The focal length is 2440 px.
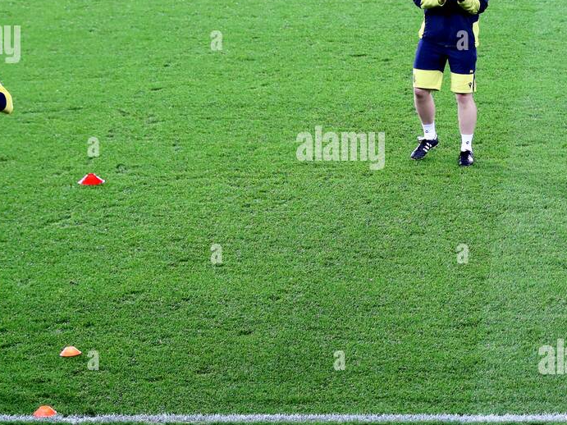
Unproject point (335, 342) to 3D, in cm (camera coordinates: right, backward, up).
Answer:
(37, -1759, -94)

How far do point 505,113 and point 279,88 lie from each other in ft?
8.93

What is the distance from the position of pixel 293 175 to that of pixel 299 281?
12.8 ft

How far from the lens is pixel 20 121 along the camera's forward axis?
25.6 metres

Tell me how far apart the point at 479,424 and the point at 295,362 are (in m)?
1.96

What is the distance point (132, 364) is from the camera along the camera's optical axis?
17104mm

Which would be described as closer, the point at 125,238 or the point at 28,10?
the point at 125,238

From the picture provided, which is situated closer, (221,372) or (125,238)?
(221,372)

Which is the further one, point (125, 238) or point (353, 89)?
point (353, 89)

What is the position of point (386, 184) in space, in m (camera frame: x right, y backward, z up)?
(0.95, -22.58, 0.26)

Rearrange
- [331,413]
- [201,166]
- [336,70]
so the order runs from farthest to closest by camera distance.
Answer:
[336,70] > [201,166] > [331,413]

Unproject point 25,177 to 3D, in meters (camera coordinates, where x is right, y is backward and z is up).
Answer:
(-2.44, -23.06, 0.33)

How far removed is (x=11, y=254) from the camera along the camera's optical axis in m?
20.3

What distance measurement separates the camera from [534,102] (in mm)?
26276

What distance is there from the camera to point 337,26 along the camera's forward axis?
3064 centimetres

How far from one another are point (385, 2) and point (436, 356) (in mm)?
15449

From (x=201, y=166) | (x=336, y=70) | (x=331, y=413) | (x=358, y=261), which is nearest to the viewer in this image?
(x=331, y=413)

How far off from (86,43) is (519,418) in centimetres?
1492

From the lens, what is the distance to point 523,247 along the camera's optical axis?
2017cm

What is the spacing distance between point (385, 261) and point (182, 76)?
331 inches

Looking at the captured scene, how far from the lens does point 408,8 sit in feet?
104

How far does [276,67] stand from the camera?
2818cm

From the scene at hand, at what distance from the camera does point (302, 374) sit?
1680 centimetres
